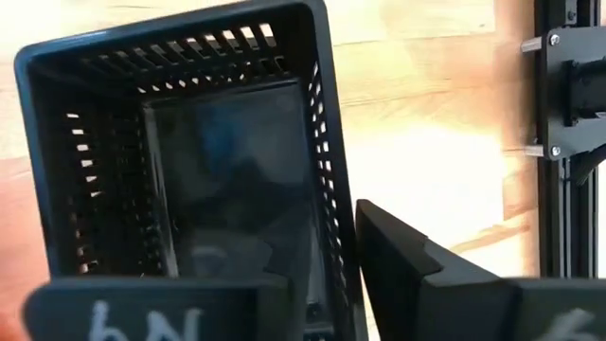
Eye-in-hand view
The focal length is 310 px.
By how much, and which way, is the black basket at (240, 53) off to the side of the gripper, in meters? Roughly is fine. left by 0.04 m
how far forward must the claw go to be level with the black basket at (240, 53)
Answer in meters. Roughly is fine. 0.05 m
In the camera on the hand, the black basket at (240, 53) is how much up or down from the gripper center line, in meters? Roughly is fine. up by 0.06 m
